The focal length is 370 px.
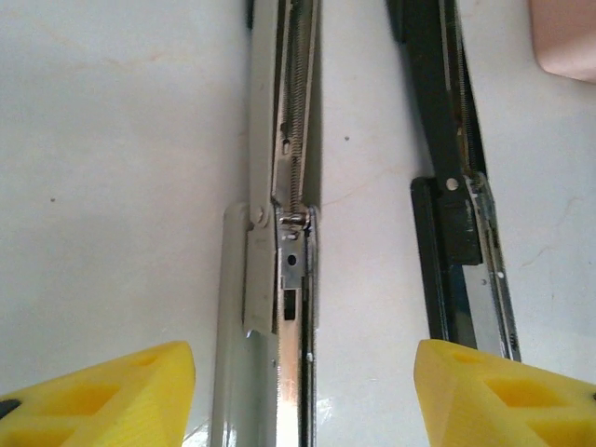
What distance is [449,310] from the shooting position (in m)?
0.192

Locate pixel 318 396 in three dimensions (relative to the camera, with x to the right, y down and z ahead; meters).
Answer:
(0.009, 0.077, 0.162)

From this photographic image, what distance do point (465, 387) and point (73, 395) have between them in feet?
0.243

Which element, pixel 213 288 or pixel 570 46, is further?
pixel 570 46

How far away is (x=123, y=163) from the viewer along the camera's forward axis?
128 mm

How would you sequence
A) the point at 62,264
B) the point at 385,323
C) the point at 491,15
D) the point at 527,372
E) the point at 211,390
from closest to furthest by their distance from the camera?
1. the point at 527,372
2. the point at 62,264
3. the point at 211,390
4. the point at 385,323
5. the point at 491,15

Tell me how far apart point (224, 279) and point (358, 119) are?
10.1cm

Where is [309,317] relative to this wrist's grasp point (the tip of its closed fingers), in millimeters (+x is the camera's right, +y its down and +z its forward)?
(2, -2, 36)

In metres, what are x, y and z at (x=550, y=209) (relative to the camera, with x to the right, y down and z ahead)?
(0.184, -0.009, 0.265)

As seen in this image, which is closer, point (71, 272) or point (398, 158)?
point (71, 272)

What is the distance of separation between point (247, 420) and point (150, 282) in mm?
63

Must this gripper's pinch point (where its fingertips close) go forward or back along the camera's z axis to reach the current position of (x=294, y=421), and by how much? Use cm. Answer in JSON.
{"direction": "forward", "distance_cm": 3.0}

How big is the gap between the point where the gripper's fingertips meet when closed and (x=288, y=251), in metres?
0.043

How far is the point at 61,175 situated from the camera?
0.118 meters

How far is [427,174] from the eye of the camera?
203 millimetres

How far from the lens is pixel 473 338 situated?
18.7 centimetres

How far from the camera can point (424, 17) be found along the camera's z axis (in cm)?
18.0

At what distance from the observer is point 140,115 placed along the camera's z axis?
0.131 metres

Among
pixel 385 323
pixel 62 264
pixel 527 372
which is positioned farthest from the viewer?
pixel 385 323

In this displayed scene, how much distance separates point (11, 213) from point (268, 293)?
3.28 inches

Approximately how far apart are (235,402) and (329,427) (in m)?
0.050

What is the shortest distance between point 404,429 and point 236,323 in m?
0.114

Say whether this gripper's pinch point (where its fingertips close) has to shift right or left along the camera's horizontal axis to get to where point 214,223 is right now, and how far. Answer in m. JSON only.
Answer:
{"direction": "left", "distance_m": 0.034}

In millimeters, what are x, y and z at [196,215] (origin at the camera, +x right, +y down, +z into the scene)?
(-39, -3, 139)

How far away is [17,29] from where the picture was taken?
0.115m

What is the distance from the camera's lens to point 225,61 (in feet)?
0.486

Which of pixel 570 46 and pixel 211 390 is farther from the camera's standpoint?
pixel 570 46
